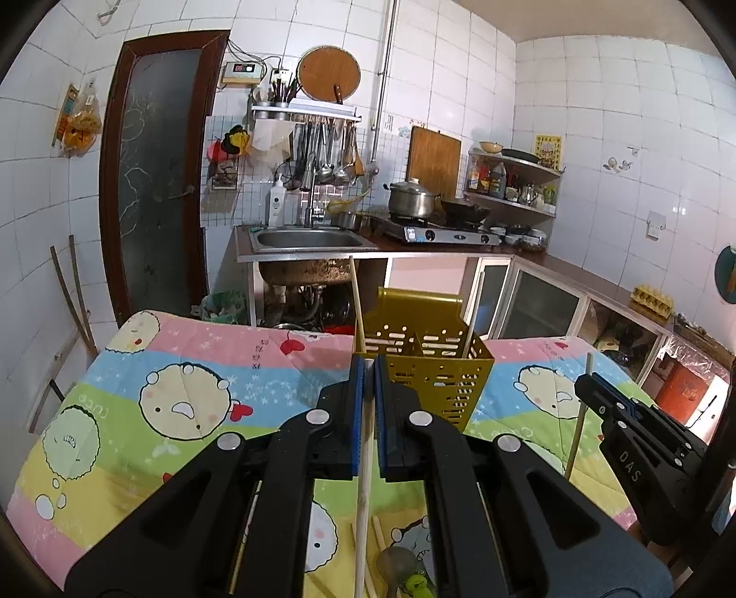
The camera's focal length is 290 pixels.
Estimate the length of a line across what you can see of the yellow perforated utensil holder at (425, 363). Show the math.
Real size ≈ 15.6 cm
Edges: (369, 311), (487, 379)
Apparent size = √((487 - 369)² + (379 - 311)²) = 136 px
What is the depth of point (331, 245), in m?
1.182
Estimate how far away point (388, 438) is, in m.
0.069
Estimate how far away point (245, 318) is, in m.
1.229
